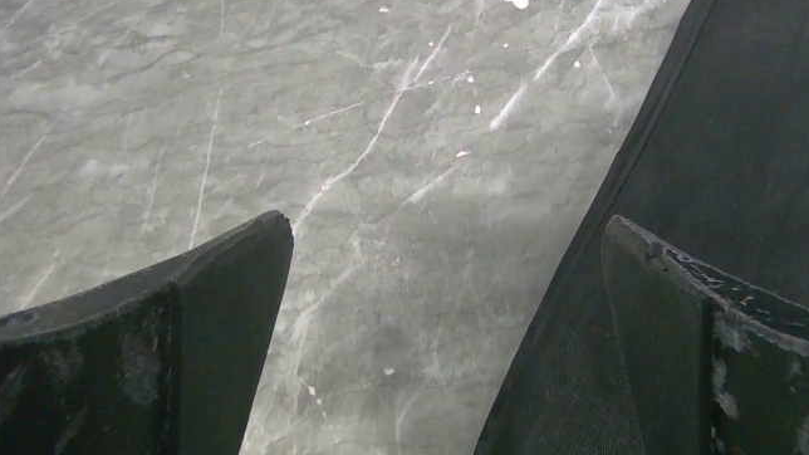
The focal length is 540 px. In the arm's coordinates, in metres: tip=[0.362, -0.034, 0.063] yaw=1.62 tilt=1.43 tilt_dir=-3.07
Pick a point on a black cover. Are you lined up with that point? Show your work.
Black cover: at (807, 166)
Spot straight below the gripper: (464, 277)
Offset right in the image: about 0.108 m
Offset up in the image: about 0.021 m
Image right, in the arm's axes = (cos(yaw), sin(yaw)) = (cos(1.62), sin(1.62)) = (-0.049, 0.999)
Image up, in the arm's axes = (-sin(yaw), cos(yaw)) = (-0.999, -0.049)
Move = offset right * image right + offset up * image up = 0.108 * (-0.049, 0.999) + 0.021 * (-0.999, -0.049) = (-0.026, 0.107) m
New position = tip + move = (0.362, -0.034) + (-0.026, 0.107) = (0.336, 0.073) m
Length of the move = sqrt((-0.026)^2 + 0.107^2) = 0.110 m
Lined up (within 0.02 m)? 0.110 >= 0.02, so no
